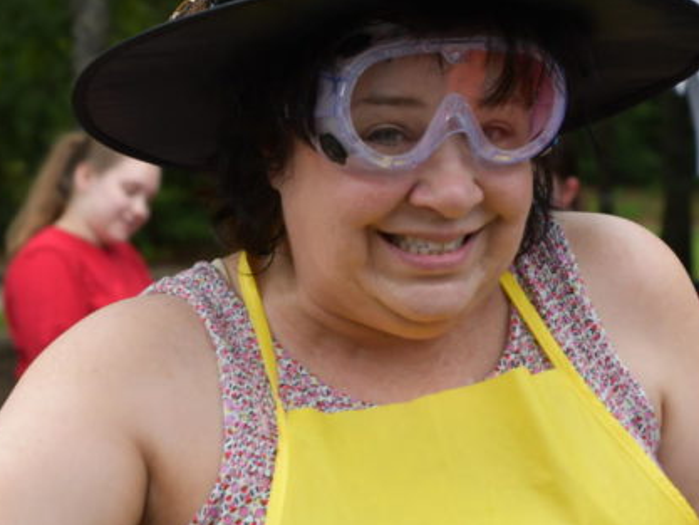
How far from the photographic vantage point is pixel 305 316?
1.87 metres

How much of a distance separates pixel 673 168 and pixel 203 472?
566 inches

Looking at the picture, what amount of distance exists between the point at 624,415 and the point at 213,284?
44 centimetres

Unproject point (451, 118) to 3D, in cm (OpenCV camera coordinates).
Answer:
(10, -14, 176)

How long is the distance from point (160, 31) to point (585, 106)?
0.59 metres

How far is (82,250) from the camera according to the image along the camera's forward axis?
5.13 m

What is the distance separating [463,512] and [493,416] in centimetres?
12

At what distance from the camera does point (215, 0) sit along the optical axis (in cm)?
182

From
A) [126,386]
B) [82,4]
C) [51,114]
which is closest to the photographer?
[126,386]

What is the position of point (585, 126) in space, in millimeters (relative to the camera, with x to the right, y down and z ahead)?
(277, -160, 2164)

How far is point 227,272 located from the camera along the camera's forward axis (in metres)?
1.95

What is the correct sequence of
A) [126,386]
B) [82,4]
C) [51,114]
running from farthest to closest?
[51,114], [82,4], [126,386]

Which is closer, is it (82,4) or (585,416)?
(585,416)

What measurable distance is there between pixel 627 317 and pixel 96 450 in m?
0.64

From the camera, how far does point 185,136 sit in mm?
2014

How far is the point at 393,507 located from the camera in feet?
5.65

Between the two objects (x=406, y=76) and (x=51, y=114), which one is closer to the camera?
(x=406, y=76)

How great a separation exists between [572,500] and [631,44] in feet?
1.74

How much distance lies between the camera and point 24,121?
1728 cm

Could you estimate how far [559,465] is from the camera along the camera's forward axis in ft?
5.88

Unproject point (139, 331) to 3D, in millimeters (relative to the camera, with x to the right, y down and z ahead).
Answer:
(-201, 66, 1753)

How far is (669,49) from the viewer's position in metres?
2.04
